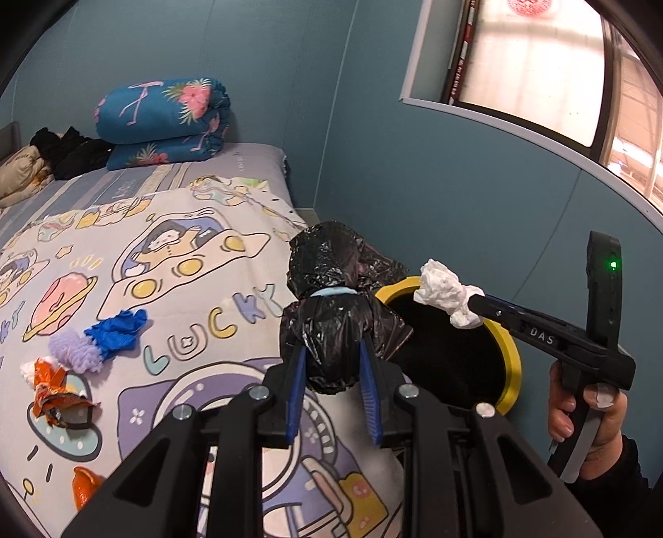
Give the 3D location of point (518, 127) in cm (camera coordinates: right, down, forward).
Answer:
(38.7, -31.9, 34.7)

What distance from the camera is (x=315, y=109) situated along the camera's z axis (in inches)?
52.42

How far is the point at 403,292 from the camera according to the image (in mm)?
409

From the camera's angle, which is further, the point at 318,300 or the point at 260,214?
the point at 260,214

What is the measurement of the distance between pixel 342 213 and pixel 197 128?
0.85m

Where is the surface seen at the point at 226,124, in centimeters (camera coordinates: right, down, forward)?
(-60.3, -90.2, 117.5)

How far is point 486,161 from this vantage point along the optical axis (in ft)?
1.49

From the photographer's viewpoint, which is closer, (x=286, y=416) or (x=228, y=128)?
(x=286, y=416)

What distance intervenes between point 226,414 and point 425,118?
83.7 centimetres

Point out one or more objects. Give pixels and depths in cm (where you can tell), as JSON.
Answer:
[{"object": "bin", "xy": [511, 355], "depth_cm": 32.7}, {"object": "orange crumpled wrapper", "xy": [53, 393]}, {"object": "knotted black plastic bag", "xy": [337, 306], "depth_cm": 12.7}, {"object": "beige pillow", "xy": [21, 174]}, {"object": "rolled blue floral blanket", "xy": [162, 119], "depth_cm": 73.0}, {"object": "window", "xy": [538, 66]}]

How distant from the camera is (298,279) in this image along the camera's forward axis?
0.15 metres

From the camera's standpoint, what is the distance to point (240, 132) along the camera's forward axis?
1.30m

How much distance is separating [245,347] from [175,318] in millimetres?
113

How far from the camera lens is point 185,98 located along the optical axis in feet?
2.38

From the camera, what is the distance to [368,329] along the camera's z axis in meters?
0.12

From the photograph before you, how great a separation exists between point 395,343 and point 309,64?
1.66 m

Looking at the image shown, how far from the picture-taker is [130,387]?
21.0 cm

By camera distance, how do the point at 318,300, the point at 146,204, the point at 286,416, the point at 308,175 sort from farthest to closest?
the point at 308,175 > the point at 146,204 > the point at 318,300 > the point at 286,416
